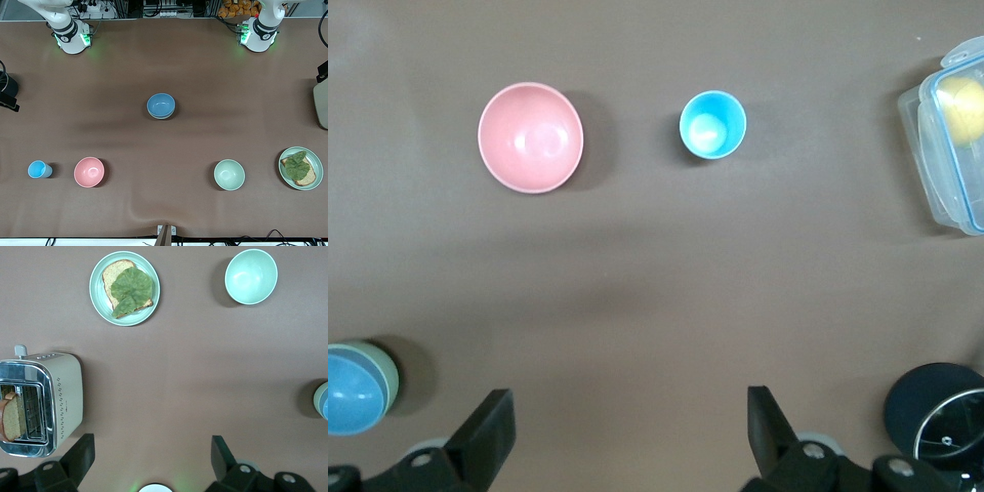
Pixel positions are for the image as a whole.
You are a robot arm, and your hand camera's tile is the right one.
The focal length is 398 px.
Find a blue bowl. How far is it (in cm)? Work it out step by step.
Position in the image: (348, 394)
Edges: (357, 355), (357, 433)
Span in the image = 433 − 355 = 78 px
Real span ≈ 11.4 cm
Distance = focal length × real span / span in the image = 398 × 11.4 / 78 = 58.2 cm
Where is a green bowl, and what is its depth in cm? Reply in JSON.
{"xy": [392, 373], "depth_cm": 58.5}
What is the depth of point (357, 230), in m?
0.580
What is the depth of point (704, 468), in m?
0.622
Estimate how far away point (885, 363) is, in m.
0.579
